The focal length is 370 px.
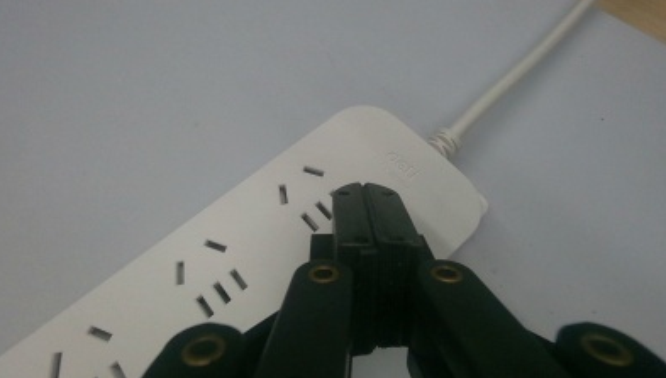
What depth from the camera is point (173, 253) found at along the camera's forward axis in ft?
0.40

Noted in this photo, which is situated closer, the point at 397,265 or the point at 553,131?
the point at 397,265

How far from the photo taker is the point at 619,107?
0.18m

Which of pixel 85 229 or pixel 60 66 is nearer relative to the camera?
pixel 85 229

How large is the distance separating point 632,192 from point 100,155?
0.24 m

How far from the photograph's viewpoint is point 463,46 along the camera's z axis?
0.20 m

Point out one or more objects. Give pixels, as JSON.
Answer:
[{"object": "cable", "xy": [514, 70]}]

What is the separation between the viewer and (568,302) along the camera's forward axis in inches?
5.59

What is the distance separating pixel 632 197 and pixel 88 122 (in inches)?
10.13

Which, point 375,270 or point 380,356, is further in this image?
point 380,356

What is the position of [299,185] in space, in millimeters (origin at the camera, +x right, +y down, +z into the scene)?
(-12, -1, 131)

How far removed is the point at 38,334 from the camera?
0.359 ft

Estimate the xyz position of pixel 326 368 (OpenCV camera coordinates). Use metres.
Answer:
(-0.001, 0.023, 0.047)

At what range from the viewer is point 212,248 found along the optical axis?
12.1 centimetres

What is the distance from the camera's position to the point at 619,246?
0.496 ft

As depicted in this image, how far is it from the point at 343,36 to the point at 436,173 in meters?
0.11

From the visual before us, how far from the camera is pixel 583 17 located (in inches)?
8.18

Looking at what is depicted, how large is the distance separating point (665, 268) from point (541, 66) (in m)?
0.11
